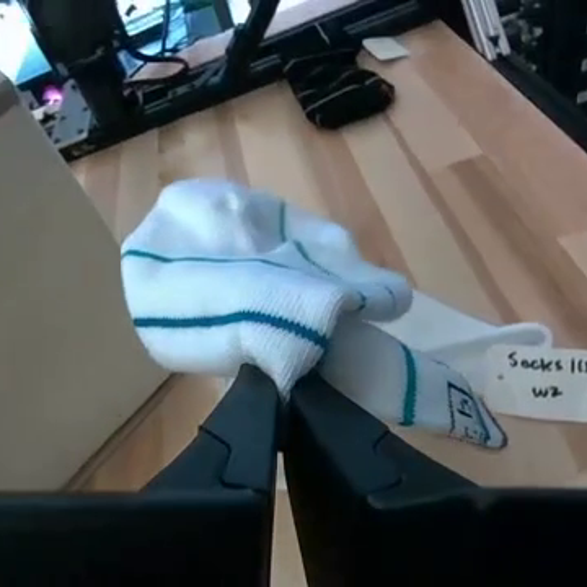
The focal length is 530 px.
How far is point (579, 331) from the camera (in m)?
0.28
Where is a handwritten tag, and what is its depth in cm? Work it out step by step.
Pixel: (542, 380)
Endpoints: (540, 417), (544, 349)
Apparent span = √((544 − 540)² + (417 − 349)²) = 68 px
Physical span ≈ 3.3 cm
Distance from the camera = focal length × physical span / apparent span = 530 × 3.3 / 68 = 25.7 cm
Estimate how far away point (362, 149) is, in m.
0.44
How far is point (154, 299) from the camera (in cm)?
12.5
